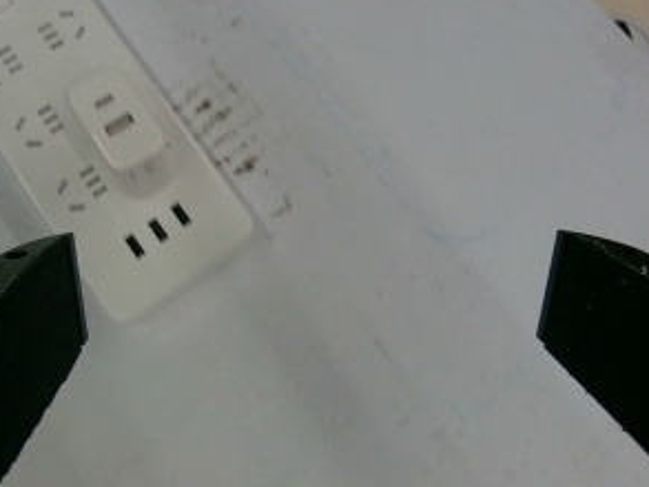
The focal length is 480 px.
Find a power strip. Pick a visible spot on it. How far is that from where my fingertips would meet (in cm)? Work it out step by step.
Where the fingertips would meet: pixel (296, 248), depth ~ 11.2 cm
Power strip: pixel (65, 122), depth ~ 25.3 cm
Forward = object depth - fingertip depth = 25.3 - 11.2 = 14.1 cm
Right of the fingertips ~ -11.1 cm
Down from the fingertips ~ -5.8 cm
Total distance = sqrt(forward**2 + right**2 + down**2) = sqrt(14.1**2 + (-11.1)**2 + (-5.8)**2) = 18.9 cm
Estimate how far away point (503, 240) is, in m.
0.286
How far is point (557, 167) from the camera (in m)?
0.298
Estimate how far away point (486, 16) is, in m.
0.318
